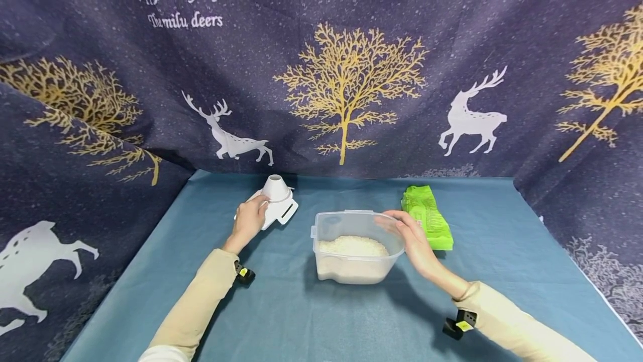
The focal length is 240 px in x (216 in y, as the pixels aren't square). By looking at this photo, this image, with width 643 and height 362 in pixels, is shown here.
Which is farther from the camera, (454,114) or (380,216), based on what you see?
(454,114)

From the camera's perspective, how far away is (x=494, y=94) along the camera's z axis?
523 millimetres

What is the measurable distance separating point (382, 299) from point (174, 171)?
59.1cm

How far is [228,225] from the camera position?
2.005ft

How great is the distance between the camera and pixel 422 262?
1.235ft

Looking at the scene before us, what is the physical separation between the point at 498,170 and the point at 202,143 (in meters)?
0.844

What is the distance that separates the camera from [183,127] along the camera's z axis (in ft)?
1.884

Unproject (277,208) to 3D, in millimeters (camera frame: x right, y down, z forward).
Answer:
(-115, 76, 594)

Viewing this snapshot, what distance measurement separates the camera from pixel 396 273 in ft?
1.687

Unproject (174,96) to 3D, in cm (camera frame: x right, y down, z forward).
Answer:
(-33.3, -21.0, 52.7)

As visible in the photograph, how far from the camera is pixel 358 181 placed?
72.7cm

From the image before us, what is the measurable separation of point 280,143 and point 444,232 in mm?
462

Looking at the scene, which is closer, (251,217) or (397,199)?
(251,217)

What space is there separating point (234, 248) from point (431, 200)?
1.637 ft

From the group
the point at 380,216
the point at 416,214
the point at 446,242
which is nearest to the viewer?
the point at 380,216

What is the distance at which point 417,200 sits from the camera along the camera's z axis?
61.4cm

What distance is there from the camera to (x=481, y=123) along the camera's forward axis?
578 mm

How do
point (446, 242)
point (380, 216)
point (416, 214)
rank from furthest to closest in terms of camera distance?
point (416, 214), point (446, 242), point (380, 216)

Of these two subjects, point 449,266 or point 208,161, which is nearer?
point 449,266

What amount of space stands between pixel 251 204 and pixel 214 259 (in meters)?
0.147

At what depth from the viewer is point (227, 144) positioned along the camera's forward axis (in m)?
0.598

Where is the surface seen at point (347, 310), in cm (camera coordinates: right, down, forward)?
(4.7, 28.1, 46.0)

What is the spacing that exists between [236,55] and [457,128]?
528 mm
